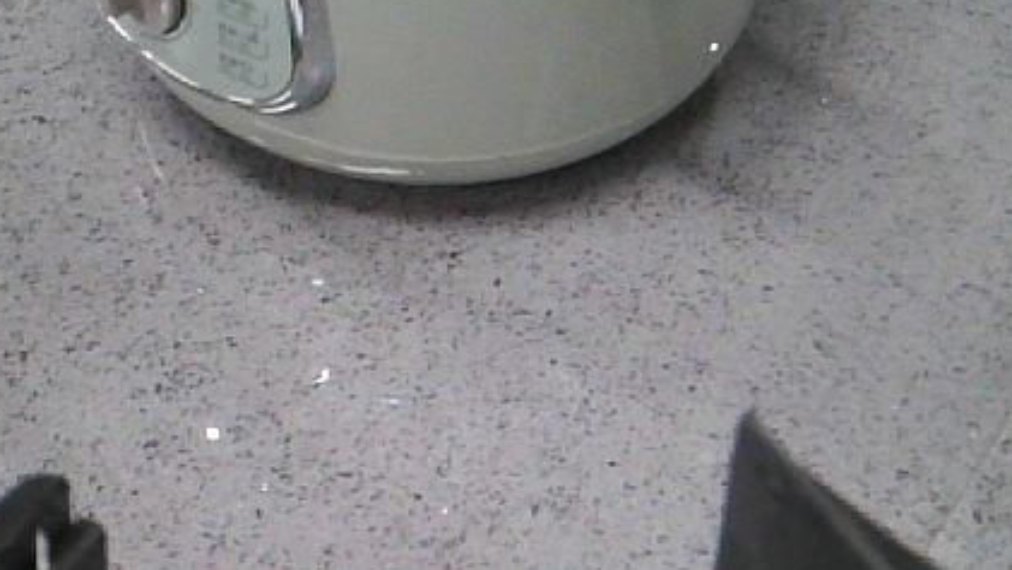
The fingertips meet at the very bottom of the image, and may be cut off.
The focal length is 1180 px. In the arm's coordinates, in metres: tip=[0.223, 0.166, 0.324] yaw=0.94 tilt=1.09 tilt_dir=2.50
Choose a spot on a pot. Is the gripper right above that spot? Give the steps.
Pot: pixel (376, 13)
Going straight down, the gripper lands: below the image
Error right in the image ≈ -0.004 m
Error up in the image ≈ 0.212 m
Image right, in the arm's axes = (cos(yaw), sin(yaw)) = (cos(0.94), sin(0.94)) = (0.590, 0.808)
Image up, in the arm's axes = (-sin(yaw), cos(yaw)) = (-0.808, 0.590)
Move = error right × image right + error up × image up = -0.004 × (0.590, 0.808) + 0.212 × (-0.808, 0.590) = (-0.174, 0.122) m
Target = tip + move = (0.223, 0.166) + (-0.174, 0.122) = (0.049, 0.288) m
Distance to move = √((-0.174)² + 0.122²) = 0.213 m
Lined up (within 0.02 m)? 0.213 ≥ 0.02, so no
